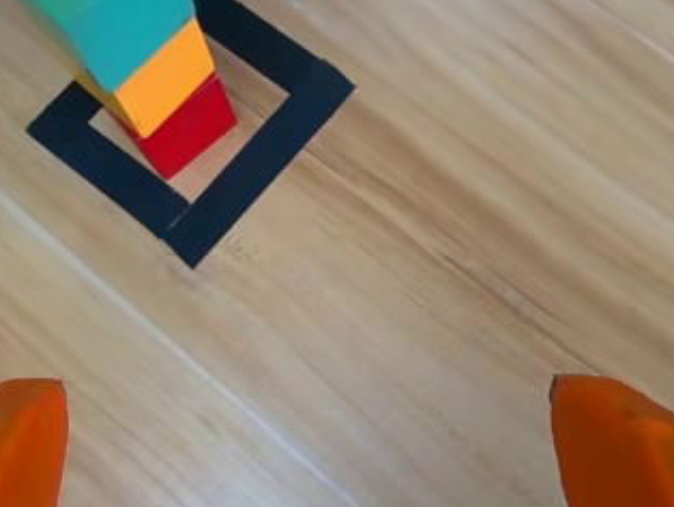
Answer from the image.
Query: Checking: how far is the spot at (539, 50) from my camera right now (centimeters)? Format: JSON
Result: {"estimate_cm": 36.1}
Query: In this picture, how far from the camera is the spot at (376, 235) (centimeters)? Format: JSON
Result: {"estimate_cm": 34.2}
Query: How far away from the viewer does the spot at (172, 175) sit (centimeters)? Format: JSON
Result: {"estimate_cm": 35.4}
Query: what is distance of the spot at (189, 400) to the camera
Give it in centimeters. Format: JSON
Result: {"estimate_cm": 32.6}
